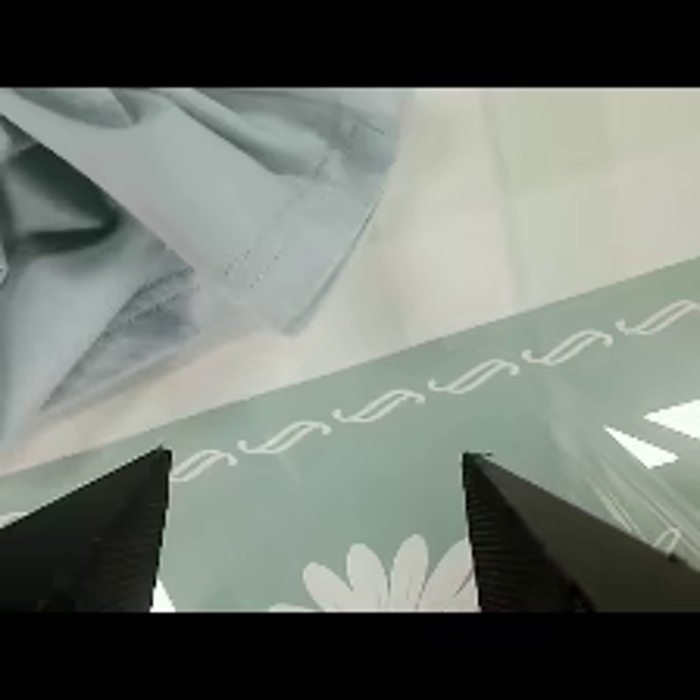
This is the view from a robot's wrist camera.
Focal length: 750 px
Q: Let me know the depth of pixel x=498, y=251.
A: 24.9 cm
Q: If I'm looking through this camera, how far away is pixel x=673, y=389?
A: 27.6 cm
Q: How distant is pixel x=410, y=298 from pixel x=548, y=148?
A: 6.4 cm
Q: Find the distance between pixel x=317, y=270 and the camera.
A: 24.4 cm
Q: is pixel x=210, y=357 further away than 10 cm from cam
Yes or no?
A: yes
Q: What's the distance from my viewpoint to pixel x=410, y=298?
A: 25.2 cm
